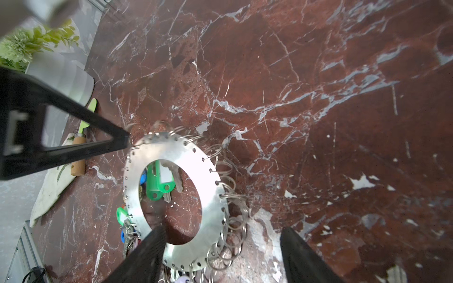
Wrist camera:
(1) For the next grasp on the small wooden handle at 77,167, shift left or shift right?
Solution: left
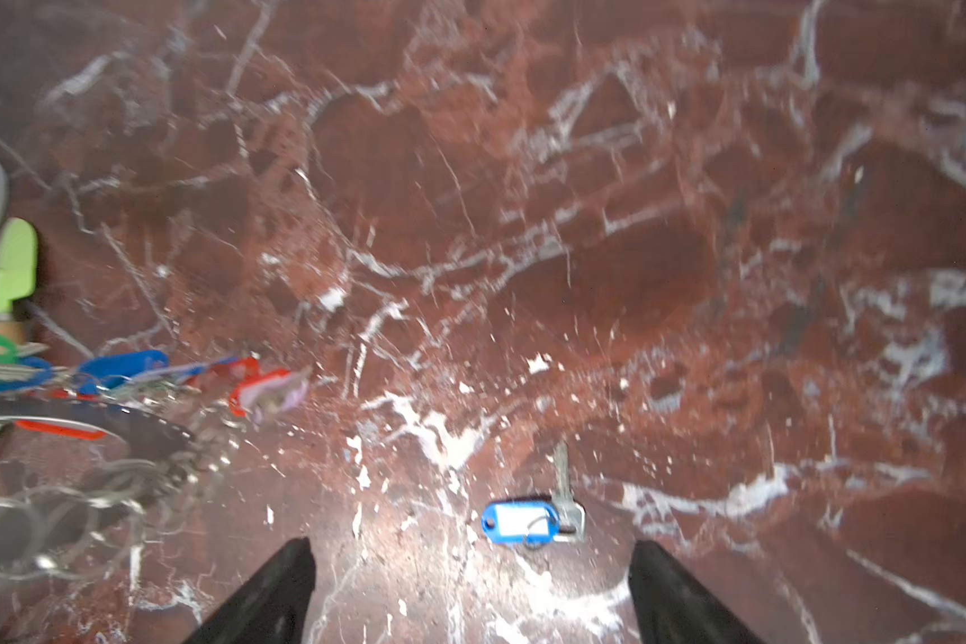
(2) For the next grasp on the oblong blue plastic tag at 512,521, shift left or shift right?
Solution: right
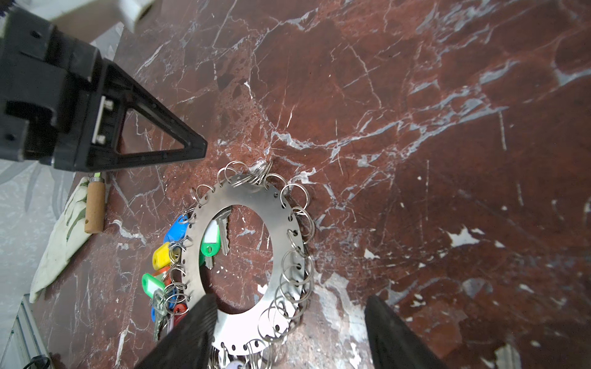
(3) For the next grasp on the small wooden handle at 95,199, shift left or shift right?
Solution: left
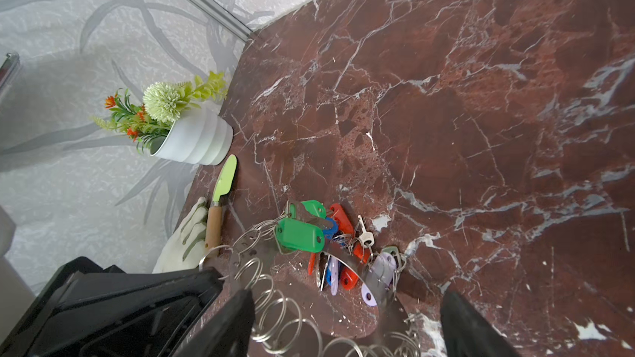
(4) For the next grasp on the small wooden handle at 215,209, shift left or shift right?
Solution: left
